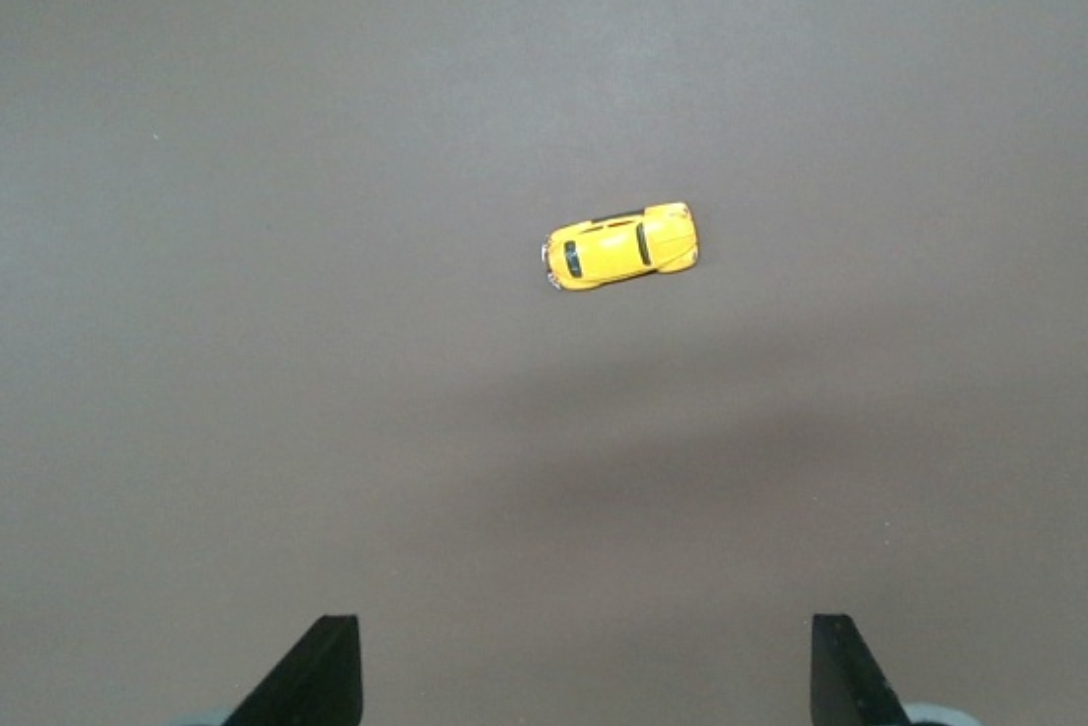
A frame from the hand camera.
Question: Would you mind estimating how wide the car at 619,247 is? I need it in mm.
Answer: Around 44 mm across.

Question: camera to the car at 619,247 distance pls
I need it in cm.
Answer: Estimated at 53.0 cm.

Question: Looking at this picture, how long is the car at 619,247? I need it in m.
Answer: Approximately 0.110 m.

